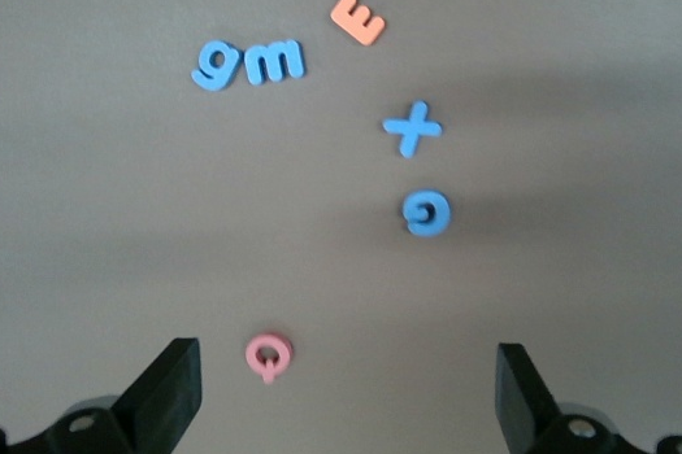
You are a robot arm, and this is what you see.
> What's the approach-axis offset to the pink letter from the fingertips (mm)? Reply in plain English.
Something like 206 mm.
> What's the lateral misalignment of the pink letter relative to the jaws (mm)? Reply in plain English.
From here, 74 mm left.
